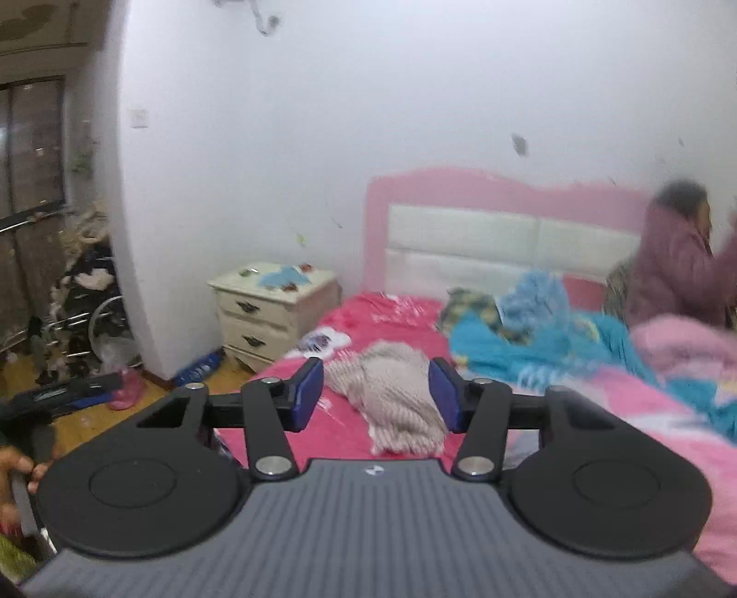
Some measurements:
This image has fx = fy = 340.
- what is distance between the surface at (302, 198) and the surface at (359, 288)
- 0.53 m.
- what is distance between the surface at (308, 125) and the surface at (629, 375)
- 1.61 m.
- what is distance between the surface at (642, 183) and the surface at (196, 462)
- 1.50 m.
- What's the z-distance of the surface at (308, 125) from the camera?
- 1.49 m.
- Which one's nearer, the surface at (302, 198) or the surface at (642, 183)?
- The surface at (642, 183).
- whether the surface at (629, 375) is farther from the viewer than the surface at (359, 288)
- No.
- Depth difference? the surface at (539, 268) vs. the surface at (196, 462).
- 1.18 m.
